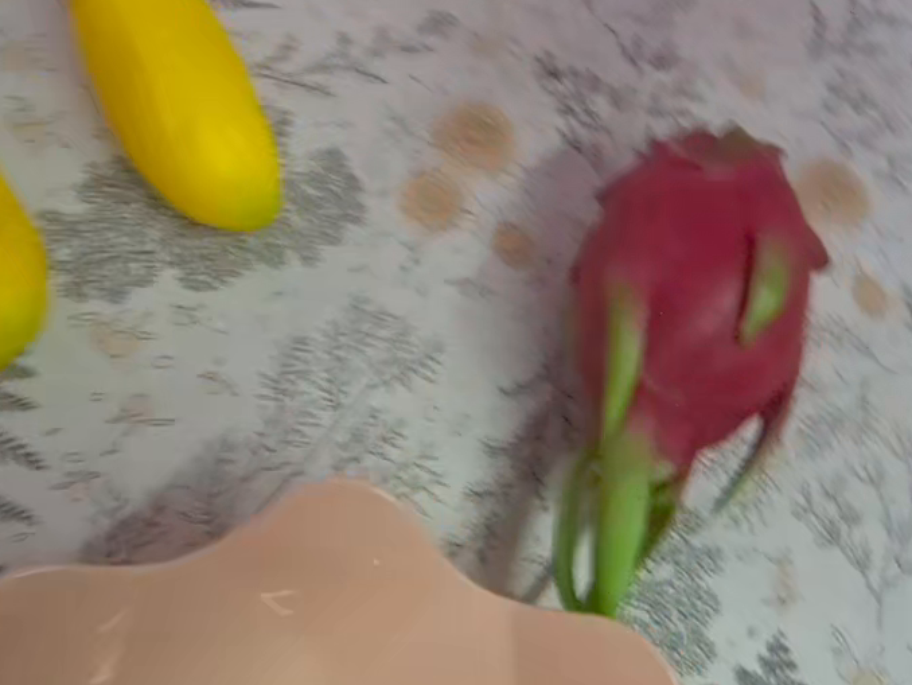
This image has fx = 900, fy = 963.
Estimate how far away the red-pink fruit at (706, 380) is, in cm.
32.7
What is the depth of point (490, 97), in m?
0.421
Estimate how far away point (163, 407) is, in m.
0.324
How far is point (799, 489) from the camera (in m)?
0.361
